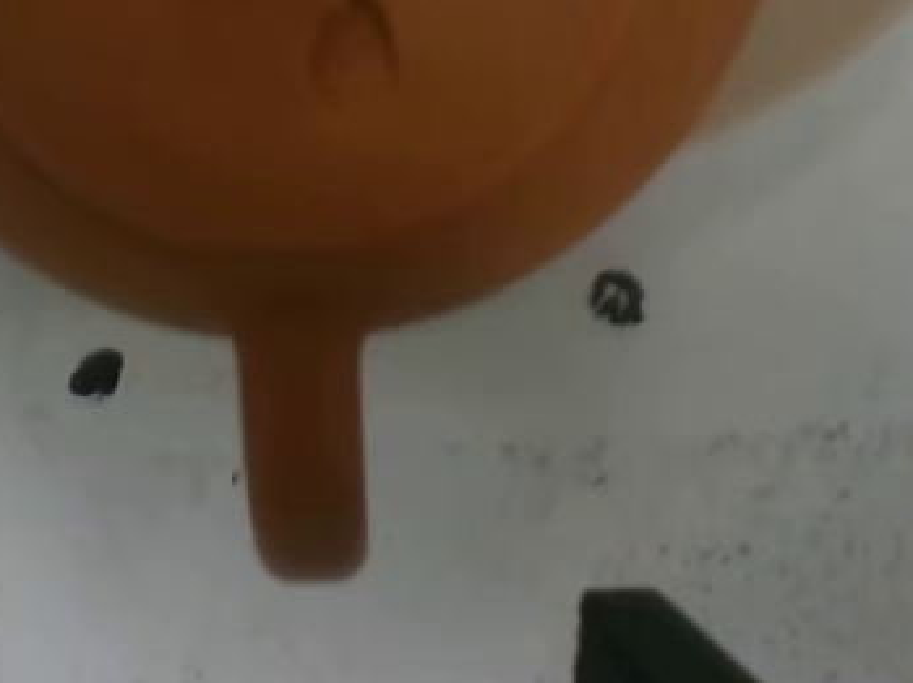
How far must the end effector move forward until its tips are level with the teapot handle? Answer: 0.021 meters.
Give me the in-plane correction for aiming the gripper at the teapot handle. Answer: 0.002 meters right and 0.004 meters up.
